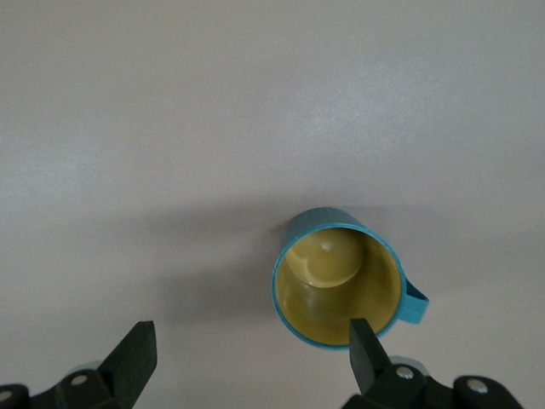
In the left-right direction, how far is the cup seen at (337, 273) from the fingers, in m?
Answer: Just about 0.068 metres to the right.
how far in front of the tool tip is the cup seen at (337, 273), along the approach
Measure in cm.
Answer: That'd be 12.6 centimetres.
